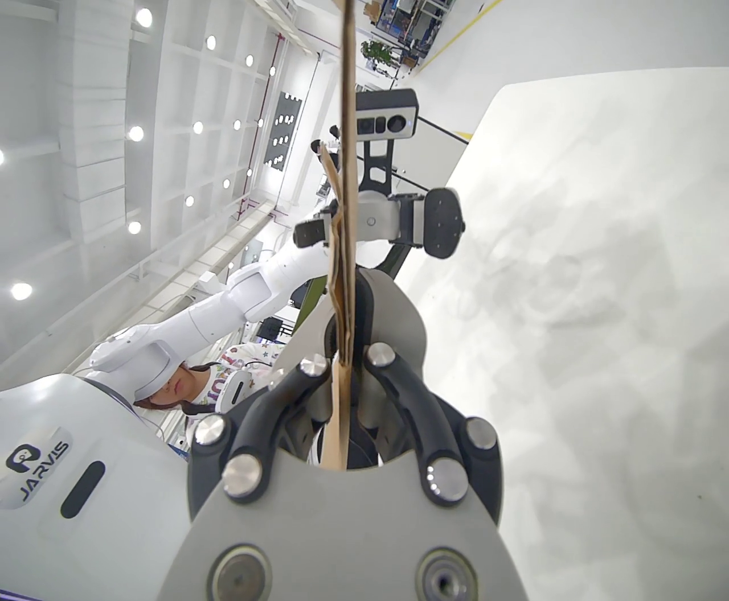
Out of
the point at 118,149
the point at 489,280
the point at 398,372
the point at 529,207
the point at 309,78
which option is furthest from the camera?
the point at 309,78

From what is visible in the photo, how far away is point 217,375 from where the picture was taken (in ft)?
3.103

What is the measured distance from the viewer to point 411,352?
9.5 centimetres

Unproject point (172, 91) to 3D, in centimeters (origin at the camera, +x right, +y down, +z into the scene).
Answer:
(-303.4, -321.0, 427.7)

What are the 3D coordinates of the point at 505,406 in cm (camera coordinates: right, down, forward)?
(14.2, 11.4, 25.0)

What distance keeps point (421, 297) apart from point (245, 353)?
786mm

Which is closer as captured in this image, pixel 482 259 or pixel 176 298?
pixel 482 259

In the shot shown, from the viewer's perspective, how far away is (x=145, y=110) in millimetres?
4124

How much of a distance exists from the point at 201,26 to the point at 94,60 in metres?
1.818

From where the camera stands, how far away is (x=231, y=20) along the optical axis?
4.499 m

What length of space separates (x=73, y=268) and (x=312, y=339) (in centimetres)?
566.9

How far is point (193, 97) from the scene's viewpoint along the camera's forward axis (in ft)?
15.176

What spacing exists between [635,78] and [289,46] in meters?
7.801

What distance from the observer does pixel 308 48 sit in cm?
564.4

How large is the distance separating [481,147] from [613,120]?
0.259m

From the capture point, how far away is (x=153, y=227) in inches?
191.45

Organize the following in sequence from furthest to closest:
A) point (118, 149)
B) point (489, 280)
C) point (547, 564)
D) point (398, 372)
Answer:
point (118, 149)
point (489, 280)
point (547, 564)
point (398, 372)

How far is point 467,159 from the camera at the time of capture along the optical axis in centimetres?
50.5

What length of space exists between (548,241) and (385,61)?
6084mm

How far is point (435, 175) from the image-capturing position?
1508 millimetres

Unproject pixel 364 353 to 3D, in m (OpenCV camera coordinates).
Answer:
(0.002, 0.022, 0.089)

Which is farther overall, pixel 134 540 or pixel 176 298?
pixel 176 298

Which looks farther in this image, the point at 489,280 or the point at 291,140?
the point at 291,140
